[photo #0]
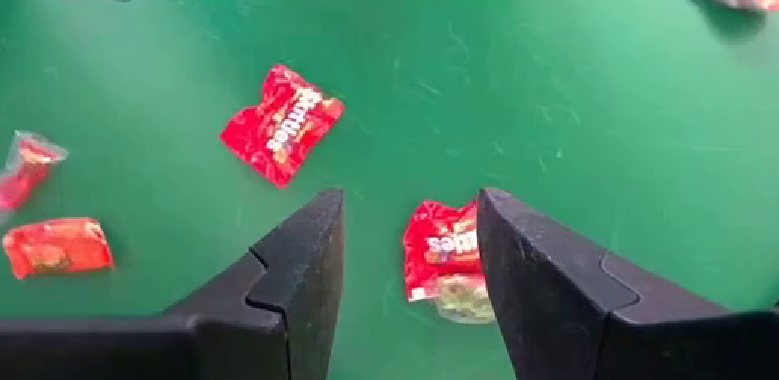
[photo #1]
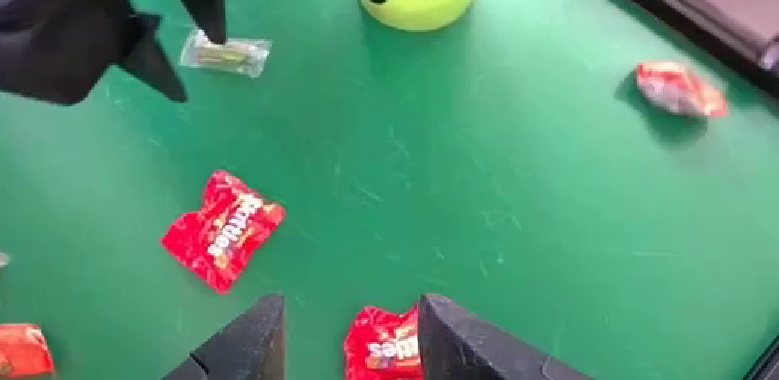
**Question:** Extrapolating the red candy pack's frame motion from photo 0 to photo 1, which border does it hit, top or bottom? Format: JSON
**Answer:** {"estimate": "bottom"}

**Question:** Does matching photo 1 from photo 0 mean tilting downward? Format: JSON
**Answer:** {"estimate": "no"}

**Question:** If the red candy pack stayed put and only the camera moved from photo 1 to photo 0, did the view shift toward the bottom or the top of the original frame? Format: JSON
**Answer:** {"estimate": "the bottom"}

